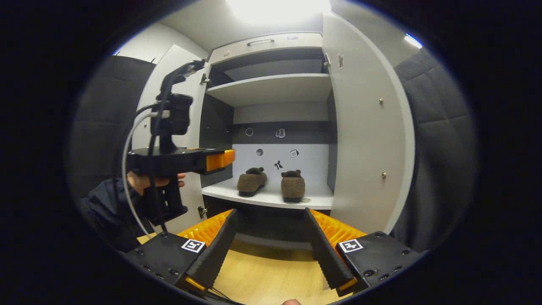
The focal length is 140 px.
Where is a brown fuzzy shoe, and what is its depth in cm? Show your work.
Pixel: (292, 183)
Edge pixels: (281, 185), (305, 185)
Span in pixels = 305 - 281 = 24 px
Actual span: about 7.1 cm
Distance = focal length * actual span / span in pixels = 140 * 7.1 / 24 = 41.4 cm
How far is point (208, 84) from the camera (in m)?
0.444
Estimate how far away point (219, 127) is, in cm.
58.5
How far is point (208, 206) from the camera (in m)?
0.477
